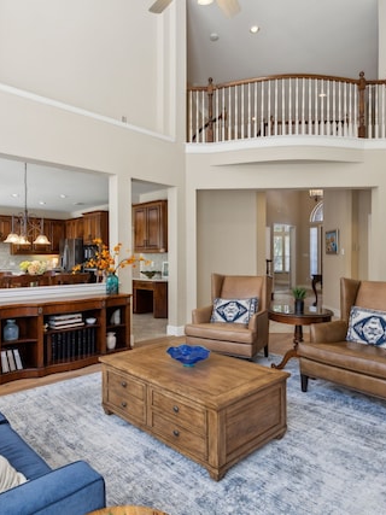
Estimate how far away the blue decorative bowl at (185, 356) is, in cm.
260.4
